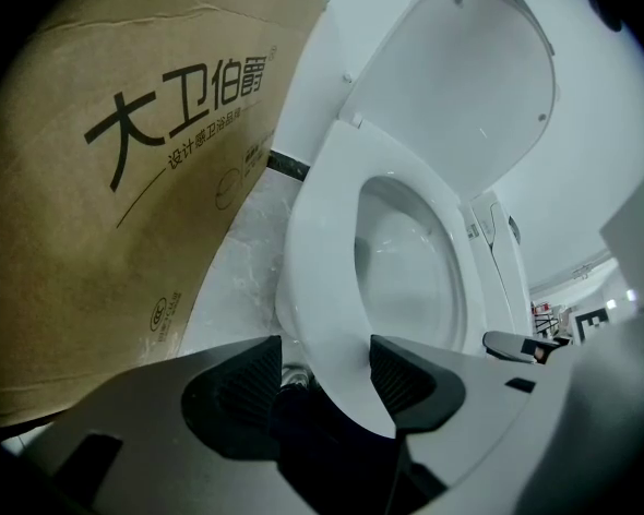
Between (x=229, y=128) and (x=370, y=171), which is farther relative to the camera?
(x=229, y=128)

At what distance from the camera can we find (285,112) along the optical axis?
1.575 feet

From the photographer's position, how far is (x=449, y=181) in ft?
0.968

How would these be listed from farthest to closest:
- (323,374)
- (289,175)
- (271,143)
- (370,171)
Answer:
(289,175) → (271,143) → (370,171) → (323,374)

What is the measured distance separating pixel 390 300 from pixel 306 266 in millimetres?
289

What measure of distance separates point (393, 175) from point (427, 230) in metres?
0.183

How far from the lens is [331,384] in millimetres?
101

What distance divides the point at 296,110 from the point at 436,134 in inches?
19.32

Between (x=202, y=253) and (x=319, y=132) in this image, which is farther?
(x=319, y=132)

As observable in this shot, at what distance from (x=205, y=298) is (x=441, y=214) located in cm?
60.1

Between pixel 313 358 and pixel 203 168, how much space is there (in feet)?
1.052

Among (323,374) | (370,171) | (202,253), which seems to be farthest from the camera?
(202,253)

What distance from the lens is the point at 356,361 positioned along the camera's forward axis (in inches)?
4.75

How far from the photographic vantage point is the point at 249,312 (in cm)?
43.9

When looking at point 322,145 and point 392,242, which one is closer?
point 322,145

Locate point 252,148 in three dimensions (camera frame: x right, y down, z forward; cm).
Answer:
(-20.1, -31.3, 40.7)

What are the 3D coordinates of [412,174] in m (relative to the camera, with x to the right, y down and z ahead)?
(0.161, -0.150, 0.255)

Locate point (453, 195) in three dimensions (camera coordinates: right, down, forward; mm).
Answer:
(305, -144, 310)

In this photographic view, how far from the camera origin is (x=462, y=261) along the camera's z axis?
255 mm

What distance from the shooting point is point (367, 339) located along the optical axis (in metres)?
0.125

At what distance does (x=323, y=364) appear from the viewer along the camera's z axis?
0.340ft

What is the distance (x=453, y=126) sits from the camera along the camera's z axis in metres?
0.203

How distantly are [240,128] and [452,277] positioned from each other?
53.1cm
